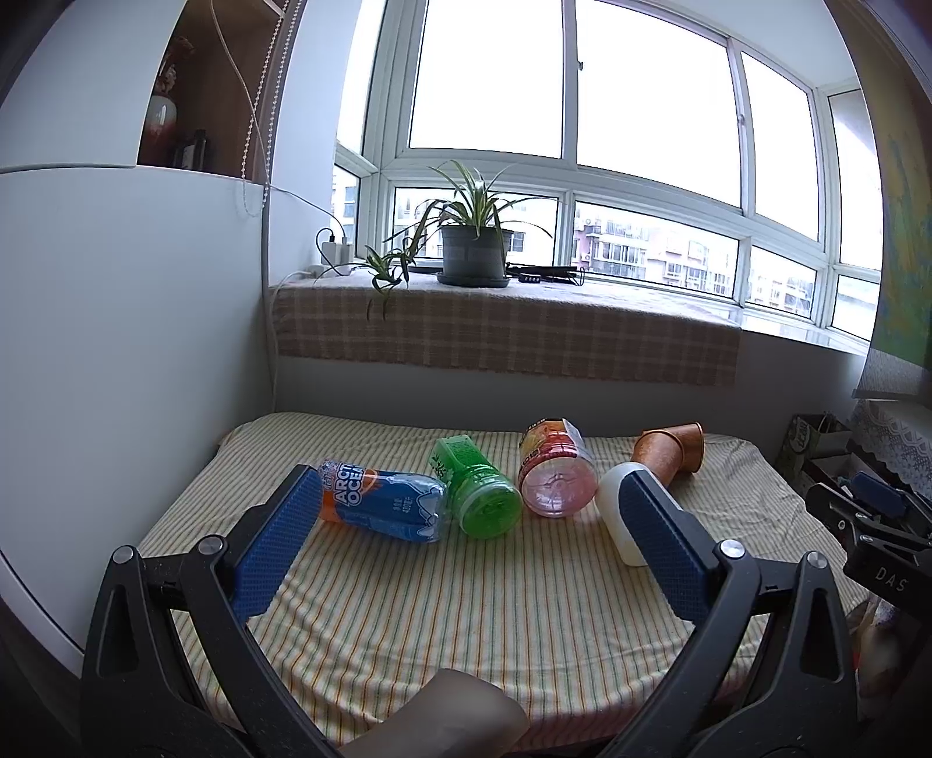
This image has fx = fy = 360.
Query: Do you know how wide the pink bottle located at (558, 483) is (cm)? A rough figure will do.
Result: I'd put it at 8 cm.
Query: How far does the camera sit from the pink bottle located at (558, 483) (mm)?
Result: Approximately 345 mm.
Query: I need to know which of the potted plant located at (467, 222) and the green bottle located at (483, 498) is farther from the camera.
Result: the potted plant
